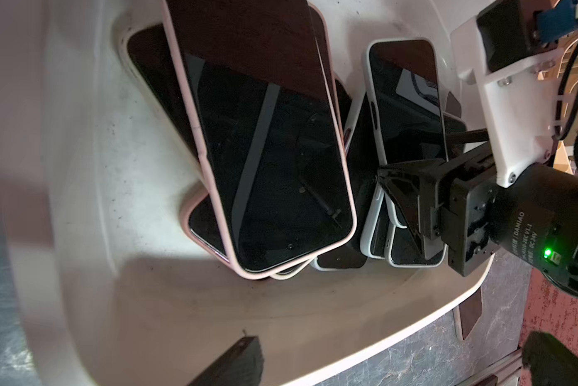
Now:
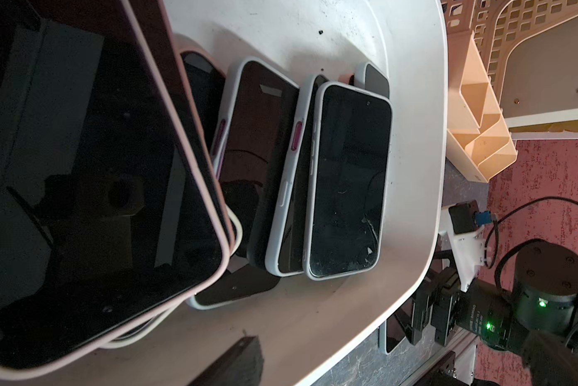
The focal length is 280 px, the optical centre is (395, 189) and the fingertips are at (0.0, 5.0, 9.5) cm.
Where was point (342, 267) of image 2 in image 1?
[414, 260]
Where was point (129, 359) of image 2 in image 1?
[269, 297]
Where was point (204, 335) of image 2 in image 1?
[314, 293]
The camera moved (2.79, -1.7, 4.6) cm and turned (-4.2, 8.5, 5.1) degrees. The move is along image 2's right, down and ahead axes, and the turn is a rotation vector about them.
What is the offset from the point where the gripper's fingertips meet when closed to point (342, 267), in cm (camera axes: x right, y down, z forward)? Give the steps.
Match in image 1: (414, 260)
Lens distortion: small
Without the rotation = (414, 260) rotated by (4.2, -8.5, -5.1) degrees = (378, 238)
Parallax in x = 378 - 342 = 36 px
Pixels from centre = 378 - 395 = -17 px
Depth = (focal length * move right - pixels from centre * move ahead) / parallax = (280 * 2.79 - (-17) * 4.6) / 36 = (781.2 - (-78.2)) / 36 = 859.4 / 36 = 23.9 cm
Right of the camera ≈ -4.5 cm
Down from the camera ≈ 6.3 cm
From the fingertips = (right, down, depth) - fingertips = (-4.5, 6.3, 23.9) - (0.0, 5.0, 9.5) = (-4.5, 1.3, 14.4) cm
Is that point where the fingertips would close? no
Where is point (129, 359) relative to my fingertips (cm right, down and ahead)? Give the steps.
Match in image 1: (269, 297)
Lens distortion: small
Without the rotation = (269, 297) rotated by (4.2, -8.5, -5.1) degrees = (230, 295)
Parallax in x = 230 - 129 = 101 px
Pixels from centre = 230 - 395 = -165 px
Depth = (focal length * move right - pixels from centre * move ahead) / parallax = (280 * 2.79 - (-165) * 4.6) / 101 = (781.2 - (-759)) / 101 = 1540.2 / 101 = 15.2 cm
Right of the camera ≈ -14.6 cm
Down from the camera ≈ 8.7 cm
From the fingertips = (right, down, depth) - fingertips = (-14.6, 8.7, 15.2) - (0.0, 5.0, 9.5) = (-14.6, 3.7, 5.7) cm
Is that point where the fingertips would close? no
